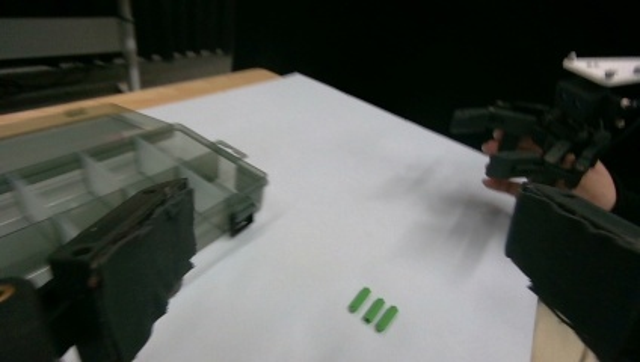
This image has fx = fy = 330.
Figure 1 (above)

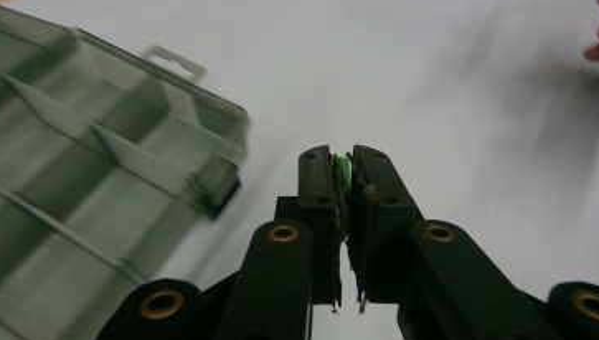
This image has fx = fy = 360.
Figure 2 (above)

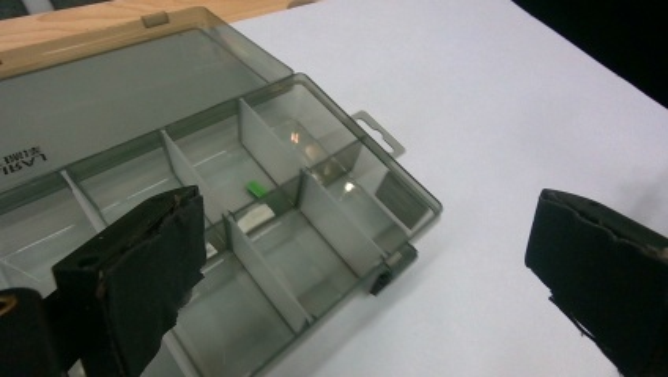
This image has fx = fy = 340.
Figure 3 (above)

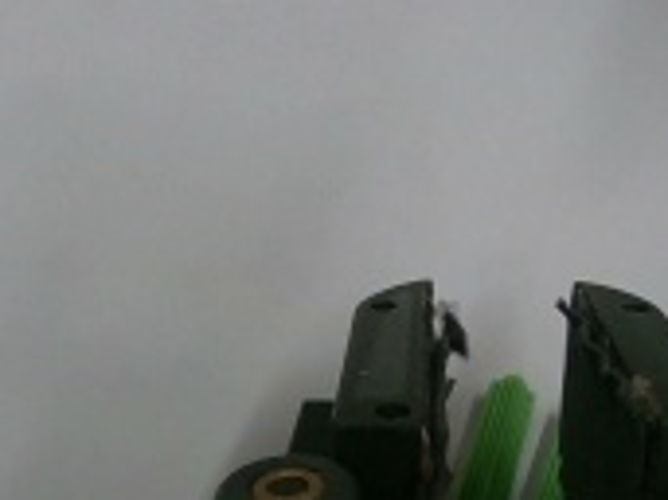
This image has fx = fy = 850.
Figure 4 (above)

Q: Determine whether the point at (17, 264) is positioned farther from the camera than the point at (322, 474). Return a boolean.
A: True
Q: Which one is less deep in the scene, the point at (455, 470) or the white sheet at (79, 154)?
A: The point at (455, 470).
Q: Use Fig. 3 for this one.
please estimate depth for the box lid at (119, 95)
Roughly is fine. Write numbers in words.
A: Twenty-three centimetres.
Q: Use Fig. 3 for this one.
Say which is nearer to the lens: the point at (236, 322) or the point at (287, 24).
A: The point at (236, 322).
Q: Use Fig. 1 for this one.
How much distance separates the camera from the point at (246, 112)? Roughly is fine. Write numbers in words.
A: Forty-nine centimetres.
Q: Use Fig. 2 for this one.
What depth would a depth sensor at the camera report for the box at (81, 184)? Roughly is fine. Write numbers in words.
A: Twenty centimetres.
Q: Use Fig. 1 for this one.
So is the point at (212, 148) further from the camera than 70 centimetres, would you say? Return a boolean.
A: False
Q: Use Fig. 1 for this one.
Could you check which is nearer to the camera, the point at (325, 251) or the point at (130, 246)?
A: The point at (130, 246).
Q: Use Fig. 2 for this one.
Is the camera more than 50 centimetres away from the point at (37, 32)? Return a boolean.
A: False
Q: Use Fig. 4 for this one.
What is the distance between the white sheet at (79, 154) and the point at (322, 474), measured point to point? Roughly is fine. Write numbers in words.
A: Nine centimetres.
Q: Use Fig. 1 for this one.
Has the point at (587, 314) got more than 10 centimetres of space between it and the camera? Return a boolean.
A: False
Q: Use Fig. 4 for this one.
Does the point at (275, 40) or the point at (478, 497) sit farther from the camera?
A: The point at (275, 40).
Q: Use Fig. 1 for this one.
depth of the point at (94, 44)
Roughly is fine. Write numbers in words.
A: One hundred fifty-one centimetres.
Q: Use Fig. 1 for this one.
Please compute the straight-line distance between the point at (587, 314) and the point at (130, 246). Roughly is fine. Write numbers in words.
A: Nine centimetres.
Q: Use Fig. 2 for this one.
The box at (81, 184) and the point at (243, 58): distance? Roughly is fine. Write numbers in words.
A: Fourteen centimetres.
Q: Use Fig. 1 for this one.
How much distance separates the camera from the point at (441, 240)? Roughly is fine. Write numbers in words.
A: Thirty-four centimetres.
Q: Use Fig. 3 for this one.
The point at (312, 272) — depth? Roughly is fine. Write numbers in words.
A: Twenty centimetres.
